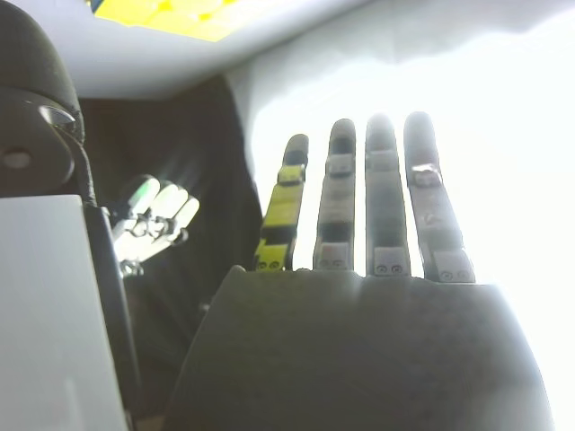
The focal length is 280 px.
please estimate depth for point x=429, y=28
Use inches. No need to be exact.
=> 14 inches
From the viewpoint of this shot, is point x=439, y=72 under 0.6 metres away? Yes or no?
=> Yes
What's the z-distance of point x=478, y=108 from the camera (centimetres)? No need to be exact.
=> 33 centimetres
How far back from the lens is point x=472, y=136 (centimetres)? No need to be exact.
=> 34 centimetres
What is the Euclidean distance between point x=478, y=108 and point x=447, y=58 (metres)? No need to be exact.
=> 0.07 metres
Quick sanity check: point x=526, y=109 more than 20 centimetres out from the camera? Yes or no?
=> Yes
